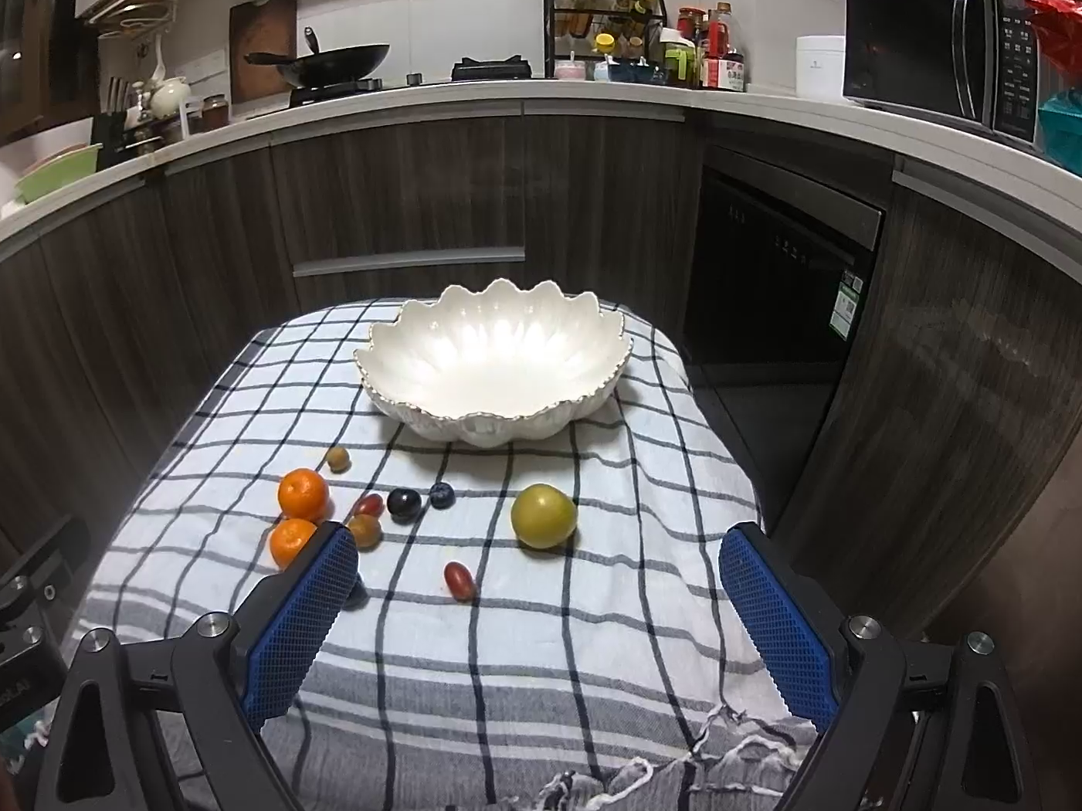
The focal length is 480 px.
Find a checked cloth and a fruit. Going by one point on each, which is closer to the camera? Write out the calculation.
Checked cloth: pixel (598, 704), depth: about 23.3 cm
Fruit: pixel (541, 515), depth: about 32.5 cm
Depths: 23.3 < 32.5
Closer: checked cloth
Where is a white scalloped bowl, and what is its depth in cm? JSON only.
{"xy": [499, 365], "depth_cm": 55.2}
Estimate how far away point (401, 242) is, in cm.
105.5
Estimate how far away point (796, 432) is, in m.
0.666
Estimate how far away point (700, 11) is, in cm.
99.0
